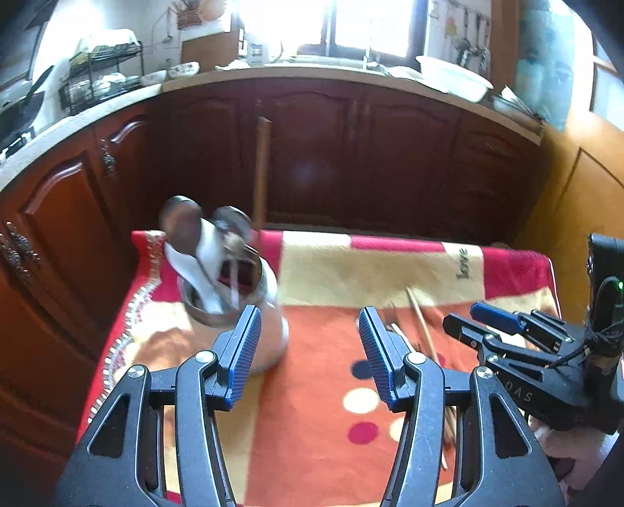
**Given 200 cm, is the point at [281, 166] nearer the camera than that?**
Yep.

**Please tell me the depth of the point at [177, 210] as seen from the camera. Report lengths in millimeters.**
161 mm.

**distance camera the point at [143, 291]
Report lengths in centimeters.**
32.8 cm.

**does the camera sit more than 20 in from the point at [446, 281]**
Nope.

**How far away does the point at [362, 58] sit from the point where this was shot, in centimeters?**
101.8 cm.

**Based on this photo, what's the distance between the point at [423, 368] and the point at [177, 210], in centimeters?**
18.1 cm.

